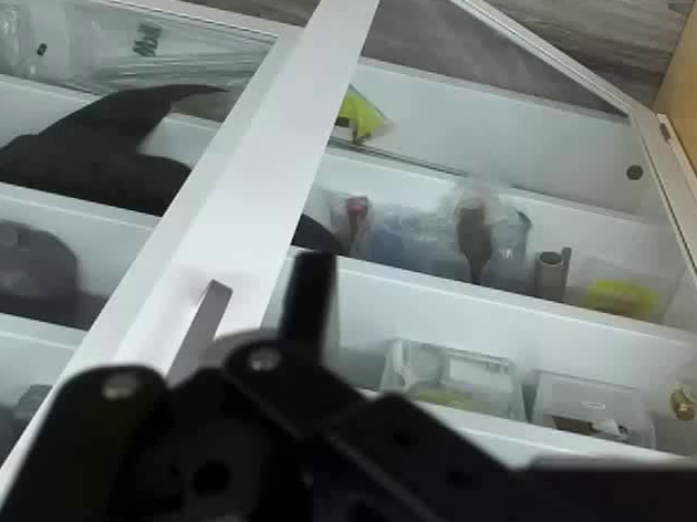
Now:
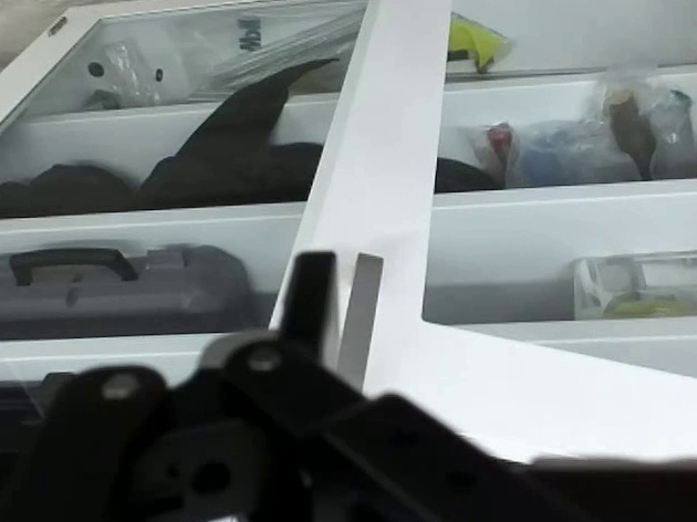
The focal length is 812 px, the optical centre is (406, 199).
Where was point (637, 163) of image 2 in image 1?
[471, 266]
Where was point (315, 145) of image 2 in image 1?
[183, 165]
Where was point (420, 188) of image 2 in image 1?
[279, 236]
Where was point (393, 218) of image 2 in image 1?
[248, 256]
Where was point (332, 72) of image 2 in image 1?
[217, 101]
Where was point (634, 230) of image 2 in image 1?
[452, 325]
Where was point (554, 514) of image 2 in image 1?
on the gripper
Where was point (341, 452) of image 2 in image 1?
on the gripper
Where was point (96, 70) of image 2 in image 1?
out of view
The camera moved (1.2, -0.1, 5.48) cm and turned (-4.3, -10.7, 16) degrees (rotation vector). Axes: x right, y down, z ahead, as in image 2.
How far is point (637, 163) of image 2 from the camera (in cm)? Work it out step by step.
In image 1: (471, 266)
Lens distortion: small
Without the rotation = (471, 266) rotated by (4.3, 10.7, -16) degrees = (634, 164)
Shift in x = 634 - 637 = -3 px, too small to triangulate
Estimated depth ≈ 100.3 cm
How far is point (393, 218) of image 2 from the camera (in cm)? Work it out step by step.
In image 1: (248, 256)
Lens distortion: small
Without the rotation = (248, 256) rotated by (4.3, 10.7, -16) degrees = (413, 215)
Shift in x = 413 - 393 = 20 px
Pixels from centre = 413 - 406 = 7 px
Depth = (focal length · move right - pixels from centre · move ahead) / shift = (812 · 1.2 - 7 · 5.48) / 20 = (974.4 - 38.36) / 20 = 936.04 / 20 = 46.8 cm
